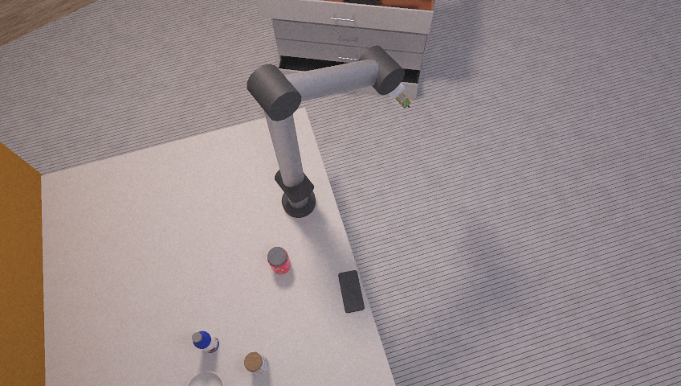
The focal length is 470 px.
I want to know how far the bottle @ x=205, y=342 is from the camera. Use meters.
1.51

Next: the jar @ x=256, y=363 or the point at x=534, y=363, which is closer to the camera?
jar @ x=256, y=363

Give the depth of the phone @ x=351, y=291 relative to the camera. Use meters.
1.70

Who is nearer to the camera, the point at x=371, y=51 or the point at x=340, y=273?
point at x=371, y=51

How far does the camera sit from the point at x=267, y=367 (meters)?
1.58

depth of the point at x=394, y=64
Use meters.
1.38

